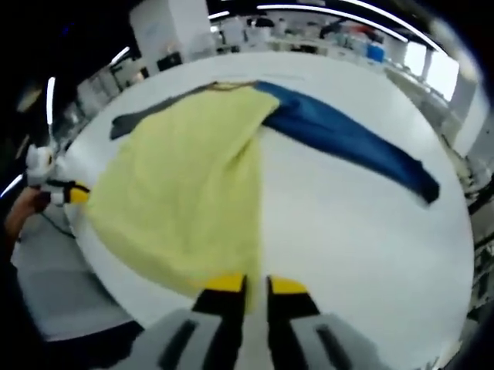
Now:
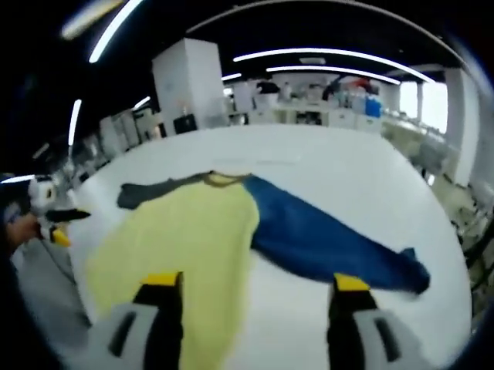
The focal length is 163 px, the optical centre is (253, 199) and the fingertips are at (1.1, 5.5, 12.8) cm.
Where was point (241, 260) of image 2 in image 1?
[257, 137]
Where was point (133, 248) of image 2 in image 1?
[137, 162]
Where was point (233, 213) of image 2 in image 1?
[245, 105]
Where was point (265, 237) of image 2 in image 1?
[282, 117]
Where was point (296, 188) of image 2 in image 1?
[306, 91]
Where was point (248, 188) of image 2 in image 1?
[258, 89]
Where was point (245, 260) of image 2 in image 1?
[260, 135]
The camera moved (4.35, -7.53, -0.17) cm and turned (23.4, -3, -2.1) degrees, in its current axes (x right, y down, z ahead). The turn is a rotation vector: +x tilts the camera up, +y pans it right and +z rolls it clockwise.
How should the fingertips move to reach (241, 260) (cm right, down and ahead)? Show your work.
Match in image 1: (257, 137)
Lens distortion: too large to triangulate
Estimated depth ≈ 21.0 cm
Right of the camera ≈ -1.5 cm
Down from the camera ≈ 8.4 cm
From the fingertips = (right, down, depth) - fingertips = (-1.5, 8.4, 21.0) - (1.1, 5.5, 12.8) = (-2.6, 2.9, 8.2) cm
Between the fingers? no
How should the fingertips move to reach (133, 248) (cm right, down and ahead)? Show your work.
Match in image 1: (137, 162)
Lens distortion: too large to triangulate
Estimated depth ≈ 24.0 cm
Right of the camera ≈ -23.0 cm
Down from the camera ≈ 9.4 cm
From the fingertips = (right, down, depth) - fingertips = (-23.0, 9.4, 24.0) - (1.1, 5.5, 12.8) = (-24.1, 3.9, 11.2) cm
Between the fingers? no
